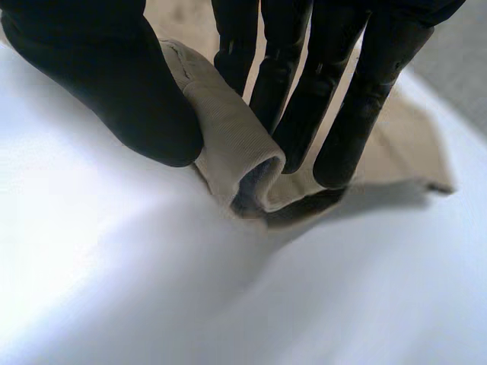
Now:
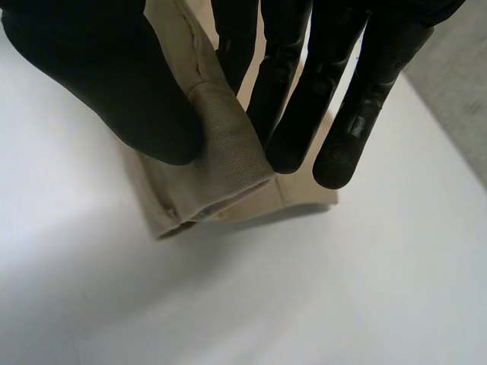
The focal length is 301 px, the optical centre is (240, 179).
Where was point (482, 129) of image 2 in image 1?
out of view
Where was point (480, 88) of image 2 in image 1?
out of view
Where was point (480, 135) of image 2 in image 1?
out of view
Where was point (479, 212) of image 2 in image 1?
out of view
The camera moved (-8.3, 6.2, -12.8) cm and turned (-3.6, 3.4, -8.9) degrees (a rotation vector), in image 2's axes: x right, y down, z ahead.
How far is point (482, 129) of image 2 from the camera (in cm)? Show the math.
Match in image 1: out of view, so can't triangulate
Estimated depth ≈ 63.3 cm
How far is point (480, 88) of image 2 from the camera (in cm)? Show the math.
Match in image 1: out of view, so can't triangulate
Estimated depth ≈ 62.1 cm
